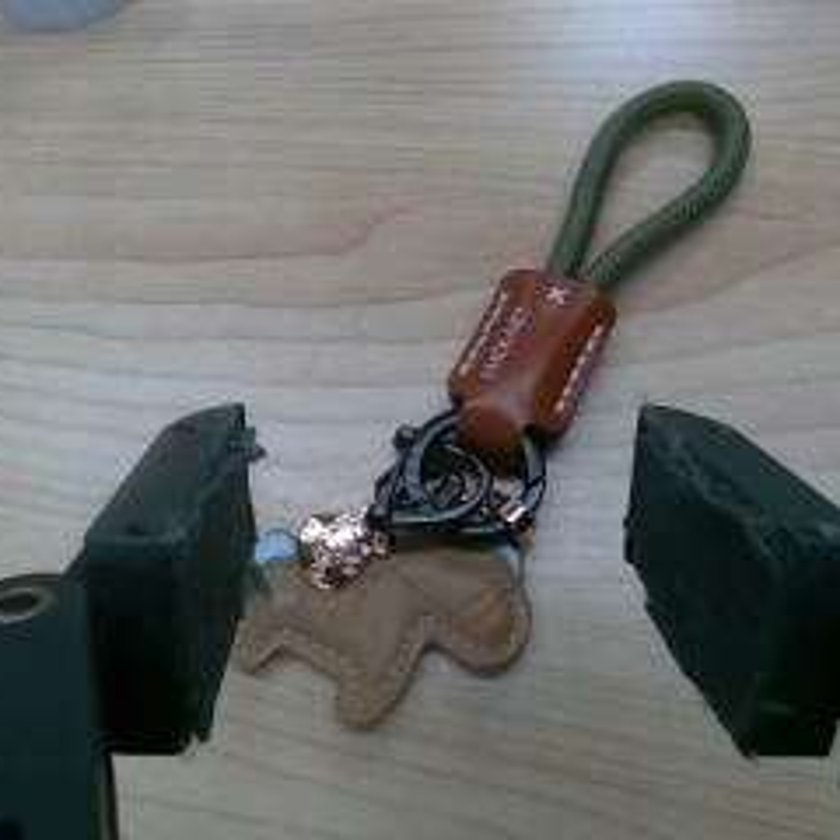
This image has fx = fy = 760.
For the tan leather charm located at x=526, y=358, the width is 2.5 centimeters.
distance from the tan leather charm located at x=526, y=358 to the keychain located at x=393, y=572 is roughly 4.9 centimeters
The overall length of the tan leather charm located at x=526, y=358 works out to 3.9 centimeters.
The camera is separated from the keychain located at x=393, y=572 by 14.5 centimeters.
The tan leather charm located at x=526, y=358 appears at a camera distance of 15.0 centimeters.
